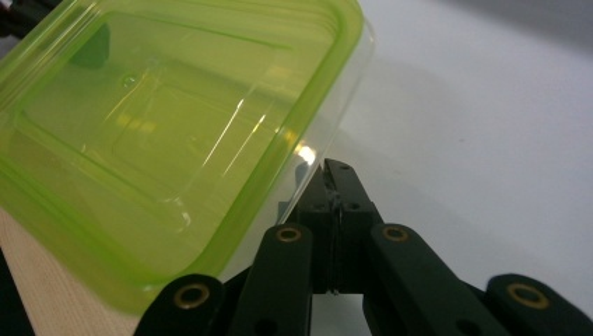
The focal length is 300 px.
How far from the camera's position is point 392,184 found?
5.01 inches

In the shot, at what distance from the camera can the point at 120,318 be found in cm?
11.4

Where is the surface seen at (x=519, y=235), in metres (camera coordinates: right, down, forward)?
(0.082, 0.025, 0.110)

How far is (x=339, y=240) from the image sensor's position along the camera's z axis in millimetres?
79

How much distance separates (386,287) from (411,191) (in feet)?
0.233

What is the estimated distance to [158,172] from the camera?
0.510ft

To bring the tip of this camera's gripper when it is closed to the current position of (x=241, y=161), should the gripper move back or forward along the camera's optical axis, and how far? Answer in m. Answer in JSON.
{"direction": "forward", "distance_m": 0.033}

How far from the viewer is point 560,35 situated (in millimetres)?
139

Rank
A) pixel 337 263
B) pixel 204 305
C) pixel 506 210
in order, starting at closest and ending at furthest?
pixel 204 305 < pixel 337 263 < pixel 506 210

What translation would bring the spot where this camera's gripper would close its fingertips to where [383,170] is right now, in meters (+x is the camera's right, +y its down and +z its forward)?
(0.029, -0.008, 0.018)

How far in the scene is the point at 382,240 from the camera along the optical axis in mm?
71

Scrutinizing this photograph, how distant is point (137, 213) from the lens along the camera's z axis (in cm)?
14.6

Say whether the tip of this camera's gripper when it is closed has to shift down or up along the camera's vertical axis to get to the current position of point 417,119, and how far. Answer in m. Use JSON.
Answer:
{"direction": "up", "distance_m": 0.030}

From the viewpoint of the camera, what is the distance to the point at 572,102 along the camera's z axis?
0.126 meters

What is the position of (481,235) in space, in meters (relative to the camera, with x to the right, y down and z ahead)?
(0.070, 0.025, 0.113)

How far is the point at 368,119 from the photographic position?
14.1 centimetres

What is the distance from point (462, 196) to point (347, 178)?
0.056 metres

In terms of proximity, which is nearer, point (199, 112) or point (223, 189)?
point (223, 189)

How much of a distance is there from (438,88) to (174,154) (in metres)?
0.135

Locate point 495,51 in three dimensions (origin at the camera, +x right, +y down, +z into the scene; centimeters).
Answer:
(9.5, -5.6, 14.2)

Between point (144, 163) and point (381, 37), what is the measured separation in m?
0.142

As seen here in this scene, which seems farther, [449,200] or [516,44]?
[516,44]

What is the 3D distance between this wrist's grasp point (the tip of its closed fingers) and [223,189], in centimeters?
5.0

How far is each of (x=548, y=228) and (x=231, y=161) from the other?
0.429 ft

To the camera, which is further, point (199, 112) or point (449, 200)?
point (199, 112)

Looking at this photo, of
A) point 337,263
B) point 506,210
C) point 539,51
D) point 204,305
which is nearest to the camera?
point 204,305

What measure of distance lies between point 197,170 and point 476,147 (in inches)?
4.96
